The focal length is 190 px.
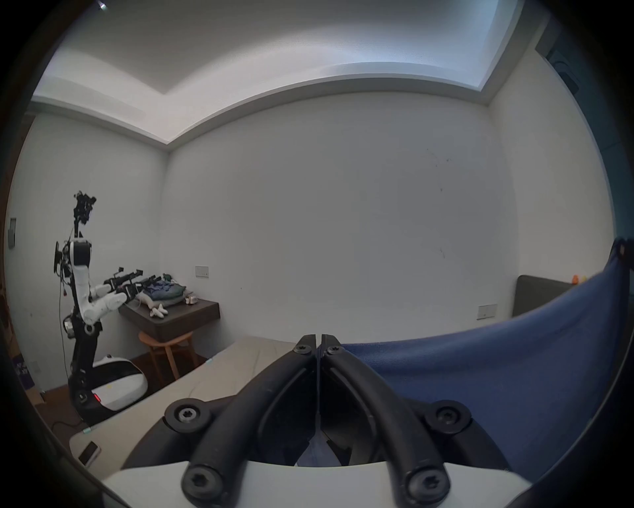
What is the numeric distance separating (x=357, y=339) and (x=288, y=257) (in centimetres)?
69.3

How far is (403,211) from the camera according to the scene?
1023mm

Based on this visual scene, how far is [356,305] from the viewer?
1.105 m

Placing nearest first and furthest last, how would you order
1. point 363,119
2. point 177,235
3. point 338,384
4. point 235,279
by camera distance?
1. point 338,384
2. point 363,119
3. point 235,279
4. point 177,235

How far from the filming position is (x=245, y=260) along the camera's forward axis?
50.53 inches

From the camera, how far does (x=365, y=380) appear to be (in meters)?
0.064

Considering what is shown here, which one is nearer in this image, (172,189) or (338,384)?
(338,384)

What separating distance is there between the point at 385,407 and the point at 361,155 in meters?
1.254

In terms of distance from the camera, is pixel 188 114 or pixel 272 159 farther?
pixel 188 114

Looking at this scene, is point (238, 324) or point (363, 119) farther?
point (238, 324)

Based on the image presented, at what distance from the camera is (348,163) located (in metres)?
1.091

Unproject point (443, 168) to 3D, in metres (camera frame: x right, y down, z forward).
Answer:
(0.802, -0.546, 0.940)

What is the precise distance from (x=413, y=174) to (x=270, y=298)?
1.239 meters

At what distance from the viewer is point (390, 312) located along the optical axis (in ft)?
3.460

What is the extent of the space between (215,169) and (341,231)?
1188 mm

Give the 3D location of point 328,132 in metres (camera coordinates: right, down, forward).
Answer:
(0.077, -0.836, 1.112)

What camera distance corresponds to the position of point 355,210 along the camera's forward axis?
3.582 feet

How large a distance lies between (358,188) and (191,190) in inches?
57.94

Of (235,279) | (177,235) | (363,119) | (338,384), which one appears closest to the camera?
(338,384)

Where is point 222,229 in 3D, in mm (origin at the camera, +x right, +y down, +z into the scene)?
(-739, -200, 1332)

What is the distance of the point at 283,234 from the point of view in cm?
120.5

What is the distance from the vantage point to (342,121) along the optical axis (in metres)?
1.086

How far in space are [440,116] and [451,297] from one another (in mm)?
1258
